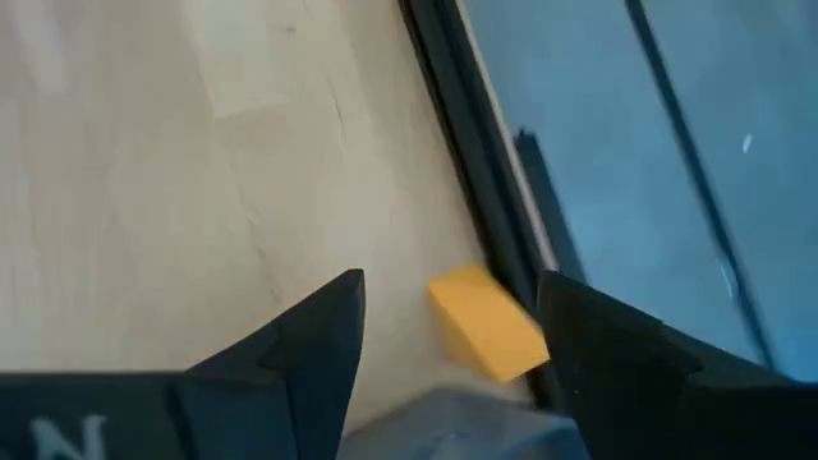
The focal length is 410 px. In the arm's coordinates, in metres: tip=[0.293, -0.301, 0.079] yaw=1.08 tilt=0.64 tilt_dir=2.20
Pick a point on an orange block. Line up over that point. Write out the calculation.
Orange block: at (492, 336)
Where the gripper would land: (371, 305)
Gap right in the picture ≈ 0.047 m
Gap up in the picture ≈ -0.013 m
Picture right, in the arm's axes = (cos(yaw), sin(yaw)) = (cos(1.08), sin(1.08)) = (0.471, 0.882)
Picture up, in the arm's axes = (-sin(yaw), cos(yaw)) = (-0.882, 0.471)
Move = gap right × picture right + gap up × picture up = 0.047 × (0.471, 0.882) + (-0.013) × (-0.882, 0.471) = (0.034, 0.035) m
New position = tip + move = (0.293, -0.301) + (0.034, 0.035) = (0.327, -0.266) m
Length of the move = √(0.034² + 0.035²) = 0.049 m
Lined up before moving (within 0.02 m)? 0.049 ≥ 0.02, so no
